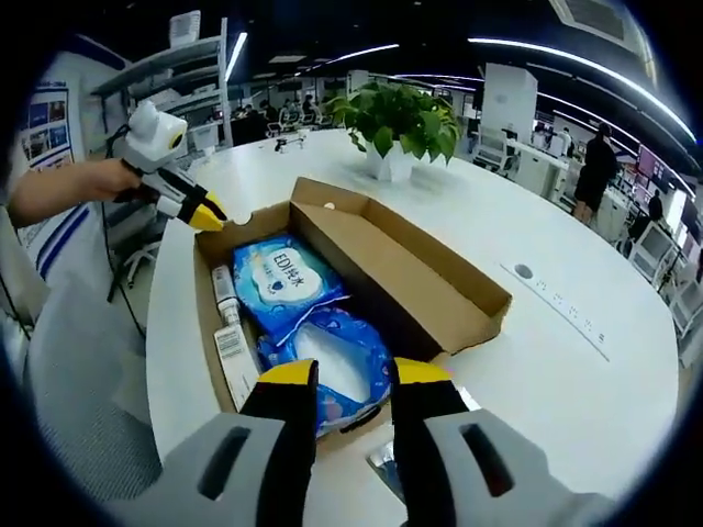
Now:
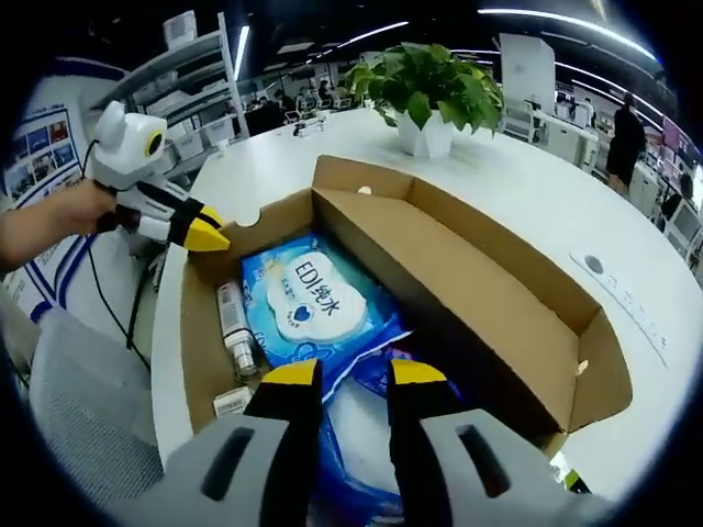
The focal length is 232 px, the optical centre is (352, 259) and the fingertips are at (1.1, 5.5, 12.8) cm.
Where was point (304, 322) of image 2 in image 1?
[279, 290]
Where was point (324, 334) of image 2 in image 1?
[292, 298]
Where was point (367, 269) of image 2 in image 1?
[325, 259]
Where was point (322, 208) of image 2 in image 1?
[296, 216]
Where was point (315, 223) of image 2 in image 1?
[291, 227]
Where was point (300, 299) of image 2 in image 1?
[276, 276]
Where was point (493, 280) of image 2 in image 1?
[417, 273]
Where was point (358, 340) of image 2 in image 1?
[314, 301]
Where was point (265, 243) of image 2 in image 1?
[252, 238]
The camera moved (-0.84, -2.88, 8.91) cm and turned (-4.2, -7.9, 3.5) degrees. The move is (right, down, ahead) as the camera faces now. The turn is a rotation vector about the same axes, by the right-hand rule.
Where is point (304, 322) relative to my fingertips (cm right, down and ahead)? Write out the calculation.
Same point in image 1: (279, 290)
Lens distortion: small
With the camera's turn undone = (279, 290) rotated by (4.2, 7.9, -3.5) degrees = (315, 275)
Disparity in y = 275 - 322 = -47 px
Pixels from centre = 275 - 259 = 16 px
Depth = (focal length × move down - pixels from centre × move ahead) / disparity = (232 × (-2.88) - 16 × 8.91) / (-47) = (-668.16 - 142.56) / (-47) = -810.72 / (-47) = 17.2 cm
Right of the camera ≈ -3.7 cm
Down from the camera ≈ 4.9 cm
From the fingertips = (right, down, depth) - fingertips = (-3.7, 4.9, 17.2) - (1.1, 5.5, 12.8) = (-4.8, -0.6, 4.4) cm
Is that point where the fingertips would close? no
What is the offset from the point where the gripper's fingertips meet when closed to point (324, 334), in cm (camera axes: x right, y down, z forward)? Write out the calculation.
Same point in image 1: (292, 298)
Lens distortion: small
With the camera's turn undone = (292, 298) rotated by (4.2, 7.9, -3.5) degrees = (327, 282)
Disparity in y = 282 - 334 = -52 px
Pixels from centre = 282 - 259 = 23 px
Depth = (focal length × move down - pixels from centre × move ahead) / disparity = (232 × (-2.88) - 23 × 8.91) / (-52) = (-668.16 - 204.93) / (-52) = -873.09 / (-52) = 16.8 cm
Right of the camera ≈ -2.1 cm
Down from the camera ≈ 5.7 cm
From the fingertips = (right, down, depth) - fingertips = (-2.1, 5.7, 16.8) - (1.1, 5.5, 12.8) = (-3.2, 0.2, 4.0) cm
Is that point where the fingertips would close? no
